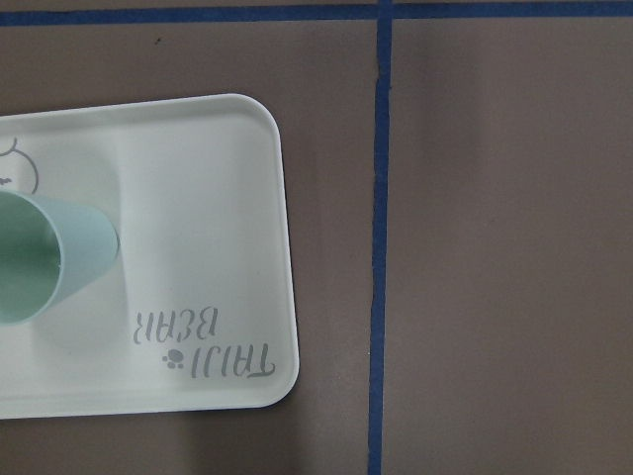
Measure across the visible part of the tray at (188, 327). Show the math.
Physical size ≈ 22.4 cm
Edges: (136, 104), (150, 411)
Size in pixels = √((150 - 136)² + (411 - 104)²) = 307 px
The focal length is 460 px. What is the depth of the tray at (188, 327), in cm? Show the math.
Depth = focal length · physical size / size in pixels = 460 · 22.4 / 307 = 33.6 cm
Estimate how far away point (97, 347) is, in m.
0.344
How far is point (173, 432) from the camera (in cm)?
34.8
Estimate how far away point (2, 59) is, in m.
0.330
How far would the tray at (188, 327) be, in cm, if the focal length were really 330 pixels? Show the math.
Depth = focal length · physical size / size in pixels = 330 · 22.4 / 307 = 24.1 cm
